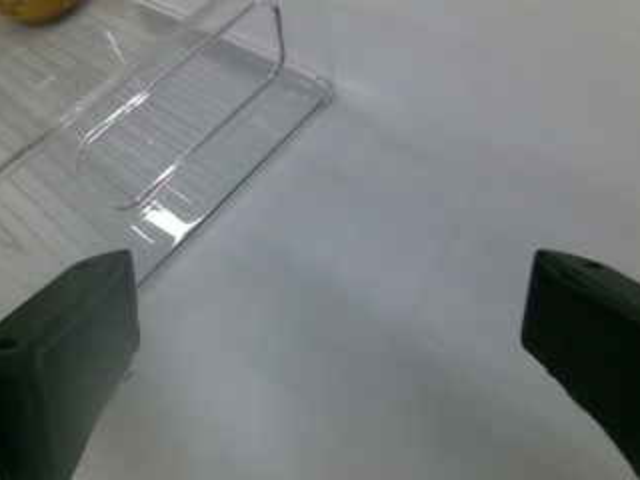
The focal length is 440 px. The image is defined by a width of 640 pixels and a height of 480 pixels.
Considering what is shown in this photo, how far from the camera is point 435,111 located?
19.2 cm

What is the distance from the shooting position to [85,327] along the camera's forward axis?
0.07 m

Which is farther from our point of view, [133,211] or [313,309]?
[133,211]

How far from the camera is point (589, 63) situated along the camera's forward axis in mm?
197

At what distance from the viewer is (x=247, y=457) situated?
130 mm

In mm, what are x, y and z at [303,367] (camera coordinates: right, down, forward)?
(-6, 42, 142)

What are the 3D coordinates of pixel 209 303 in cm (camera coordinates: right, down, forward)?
(-4.1, 2.3, 15.7)

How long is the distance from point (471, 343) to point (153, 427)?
10.6 cm

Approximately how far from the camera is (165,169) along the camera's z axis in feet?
0.62

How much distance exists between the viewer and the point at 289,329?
0.489ft

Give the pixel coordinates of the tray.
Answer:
(199, 111)

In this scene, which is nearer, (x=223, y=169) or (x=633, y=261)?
(x=633, y=261)

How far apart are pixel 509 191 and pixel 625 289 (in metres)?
0.10

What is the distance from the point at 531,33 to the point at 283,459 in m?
0.21

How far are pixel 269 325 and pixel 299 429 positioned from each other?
0.116 ft

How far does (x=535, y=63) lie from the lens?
0.658 ft

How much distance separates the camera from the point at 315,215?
17.1 centimetres

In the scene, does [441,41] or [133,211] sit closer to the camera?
[133,211]
